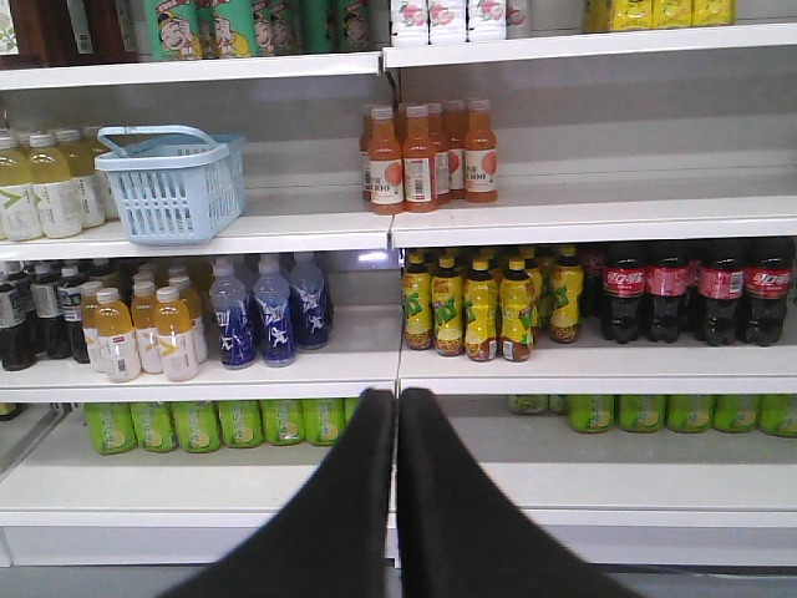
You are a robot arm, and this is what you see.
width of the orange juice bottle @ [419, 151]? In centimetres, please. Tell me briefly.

Looks like 5.8 centimeters.

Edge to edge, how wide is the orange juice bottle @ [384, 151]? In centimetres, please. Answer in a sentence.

I'd estimate 5.8 centimeters.

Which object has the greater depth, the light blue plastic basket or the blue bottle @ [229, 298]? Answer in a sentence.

The blue bottle, it's more distant.

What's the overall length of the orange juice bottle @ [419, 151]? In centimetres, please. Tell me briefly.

Estimated 19.4 centimeters.

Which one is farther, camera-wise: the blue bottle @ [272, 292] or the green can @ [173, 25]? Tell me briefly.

Looks like the blue bottle.

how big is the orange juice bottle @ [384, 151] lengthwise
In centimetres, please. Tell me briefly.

Looks like 19.9 centimeters.

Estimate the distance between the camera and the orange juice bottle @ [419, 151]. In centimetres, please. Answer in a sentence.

I'd estimate 114.6 centimeters.

